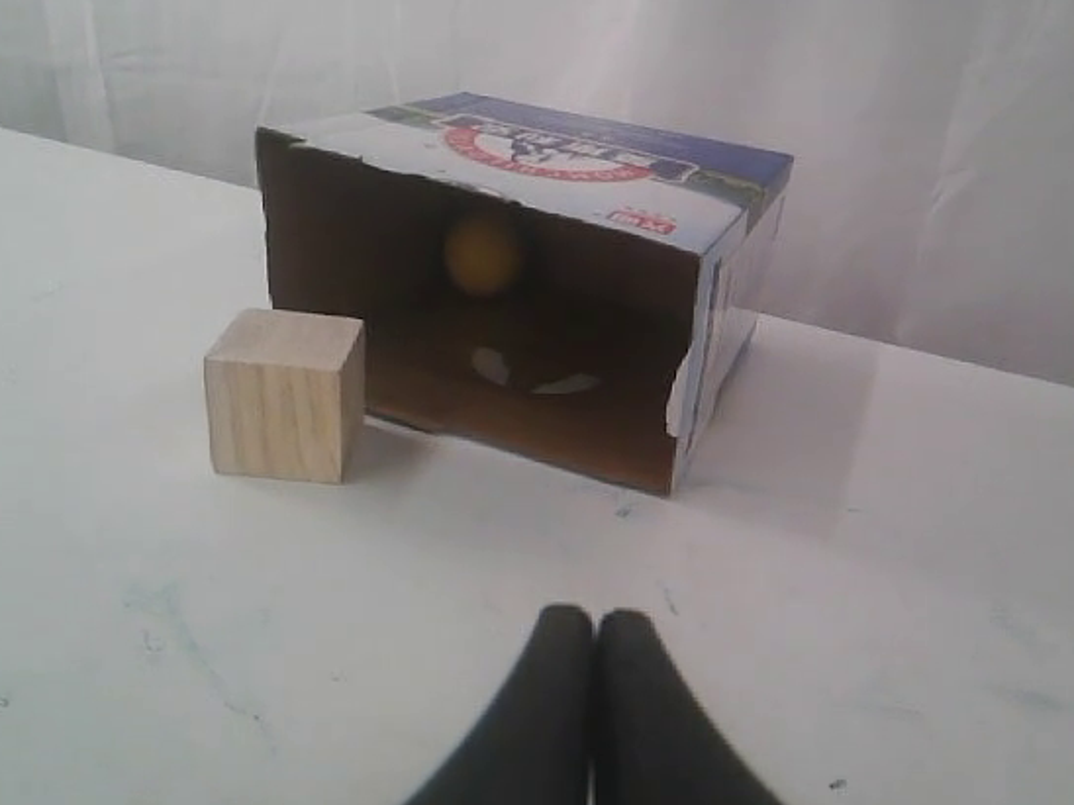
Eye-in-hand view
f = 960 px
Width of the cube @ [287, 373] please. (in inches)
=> To fit around the cube @ [287, 373], the fingers should spread 2.8in.
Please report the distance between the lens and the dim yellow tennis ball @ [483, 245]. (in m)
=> The camera sees the dim yellow tennis ball @ [483, 245] at a depth of 0.636m.
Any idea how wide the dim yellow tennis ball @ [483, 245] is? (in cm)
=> The span of the dim yellow tennis ball @ [483, 245] from edge to edge is 5.1cm.
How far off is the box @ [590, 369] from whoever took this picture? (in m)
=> The camera sees the box @ [590, 369] at a depth of 0.595m.
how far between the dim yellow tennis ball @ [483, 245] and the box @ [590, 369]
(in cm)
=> Measured in 3D, the distance from the dim yellow tennis ball @ [483, 245] to the box @ [590, 369] is 11.7cm.
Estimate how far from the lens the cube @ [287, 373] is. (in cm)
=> The cube @ [287, 373] appears at a camera distance of 43.5cm.
